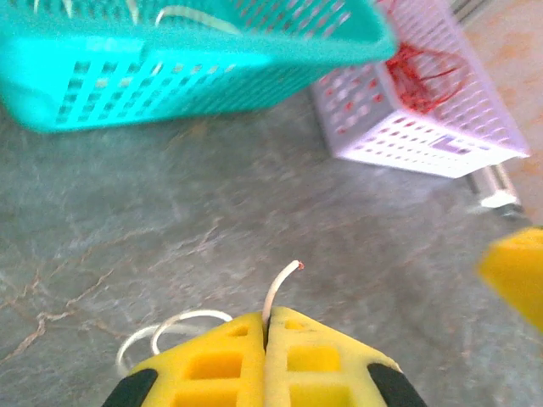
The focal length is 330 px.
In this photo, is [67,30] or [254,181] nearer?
[67,30]

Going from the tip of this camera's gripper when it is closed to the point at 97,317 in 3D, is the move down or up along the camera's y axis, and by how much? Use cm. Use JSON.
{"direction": "down", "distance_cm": 2.1}

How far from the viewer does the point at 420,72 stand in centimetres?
49.5

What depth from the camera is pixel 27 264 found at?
0.156 meters

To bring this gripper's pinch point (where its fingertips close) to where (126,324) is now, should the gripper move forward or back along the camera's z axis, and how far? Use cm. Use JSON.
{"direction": "forward", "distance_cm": 7.4}

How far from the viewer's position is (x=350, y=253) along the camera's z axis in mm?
277

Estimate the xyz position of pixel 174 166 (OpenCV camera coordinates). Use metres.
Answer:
(-0.062, -0.025, 0.221)

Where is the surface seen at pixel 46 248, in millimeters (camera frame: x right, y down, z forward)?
(-109, 22, 163)

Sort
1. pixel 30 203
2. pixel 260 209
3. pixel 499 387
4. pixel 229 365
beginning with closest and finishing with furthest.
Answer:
pixel 229 365, pixel 30 203, pixel 260 209, pixel 499 387

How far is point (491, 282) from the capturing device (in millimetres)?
141

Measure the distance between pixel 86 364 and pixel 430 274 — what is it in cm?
29.9

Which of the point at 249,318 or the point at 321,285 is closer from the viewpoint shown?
the point at 249,318

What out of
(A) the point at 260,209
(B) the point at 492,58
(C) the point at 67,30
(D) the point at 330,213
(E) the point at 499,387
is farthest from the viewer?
(B) the point at 492,58

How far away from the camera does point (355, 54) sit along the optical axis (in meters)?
0.195

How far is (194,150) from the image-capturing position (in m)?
0.235

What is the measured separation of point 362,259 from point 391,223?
0.066m

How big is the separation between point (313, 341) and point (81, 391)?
5.17 inches

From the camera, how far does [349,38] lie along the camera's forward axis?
0.247m

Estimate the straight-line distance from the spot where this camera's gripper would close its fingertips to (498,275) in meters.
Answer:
0.105

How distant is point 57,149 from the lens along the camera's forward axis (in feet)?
0.607

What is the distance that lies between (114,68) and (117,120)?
67 mm

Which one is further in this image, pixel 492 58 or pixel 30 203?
pixel 492 58

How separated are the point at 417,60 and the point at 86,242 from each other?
0.515m

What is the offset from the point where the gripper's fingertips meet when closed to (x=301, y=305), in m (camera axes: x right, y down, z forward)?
(0.022, 0.035, 0.136)

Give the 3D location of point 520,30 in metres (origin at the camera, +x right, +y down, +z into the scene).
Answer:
(0.457, -0.315, 0.598)

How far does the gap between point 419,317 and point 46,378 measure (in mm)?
273

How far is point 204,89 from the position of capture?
192mm
